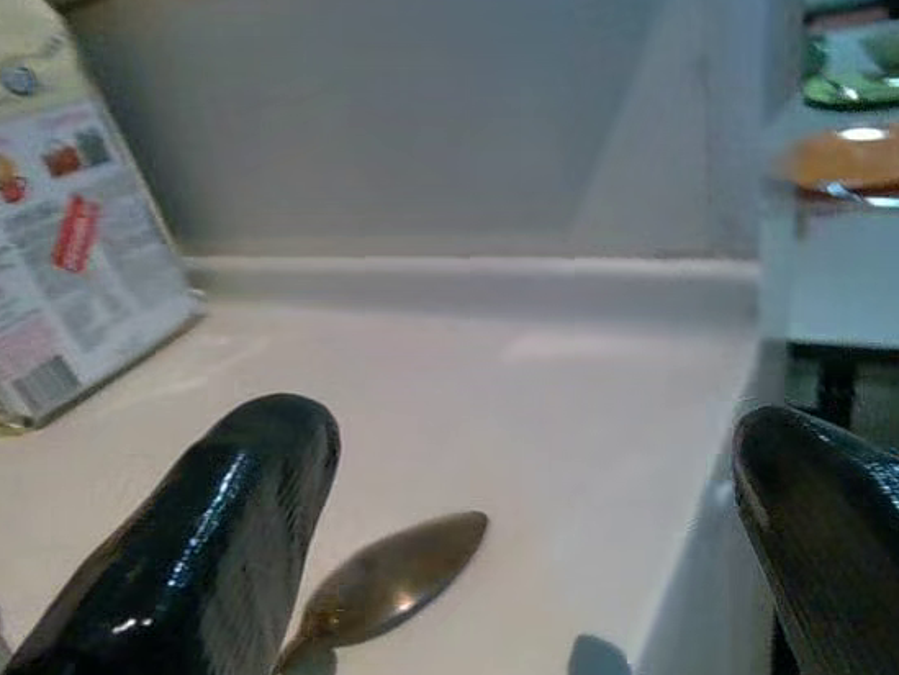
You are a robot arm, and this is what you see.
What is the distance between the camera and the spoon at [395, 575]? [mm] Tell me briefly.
The z-distance from the camera to the spoon at [395, 575] is 213 mm.

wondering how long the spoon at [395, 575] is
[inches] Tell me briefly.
A ruler laid along the spoon at [395, 575] would read about 2.7 in.

